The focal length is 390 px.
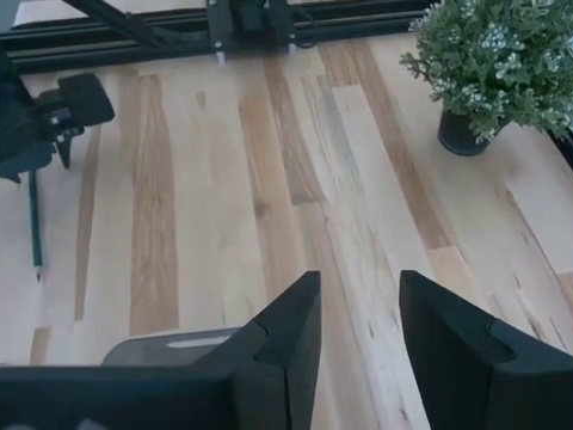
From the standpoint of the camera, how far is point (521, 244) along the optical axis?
408 mm

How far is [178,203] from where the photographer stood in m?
0.46

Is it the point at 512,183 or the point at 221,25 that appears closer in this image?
the point at 512,183

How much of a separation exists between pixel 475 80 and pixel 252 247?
27.7cm

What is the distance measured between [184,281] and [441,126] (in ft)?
1.18

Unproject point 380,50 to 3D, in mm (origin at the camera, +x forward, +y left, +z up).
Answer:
(585, -145, 253)

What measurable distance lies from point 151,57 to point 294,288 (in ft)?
1.92

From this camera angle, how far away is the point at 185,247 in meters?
0.43

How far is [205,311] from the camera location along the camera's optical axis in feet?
1.28

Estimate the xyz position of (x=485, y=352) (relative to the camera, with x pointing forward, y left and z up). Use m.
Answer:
(0.059, -0.032, -0.022)

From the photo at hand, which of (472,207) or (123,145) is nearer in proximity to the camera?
(472,207)

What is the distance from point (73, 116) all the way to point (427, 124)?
0.41 meters

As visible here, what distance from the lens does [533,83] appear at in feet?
1.09

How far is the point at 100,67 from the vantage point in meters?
0.58

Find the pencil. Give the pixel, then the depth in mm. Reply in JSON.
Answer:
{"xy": [36, 239], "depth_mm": 437}

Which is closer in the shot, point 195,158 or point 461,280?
point 461,280

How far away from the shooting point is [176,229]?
1.439 feet

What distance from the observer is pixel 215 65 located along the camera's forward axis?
57.8cm
